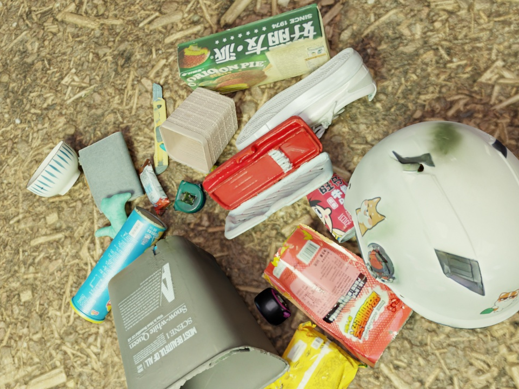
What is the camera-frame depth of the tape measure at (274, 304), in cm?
77.5
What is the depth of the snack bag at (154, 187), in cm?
91.1
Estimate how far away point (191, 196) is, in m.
0.869
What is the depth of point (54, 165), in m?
0.932
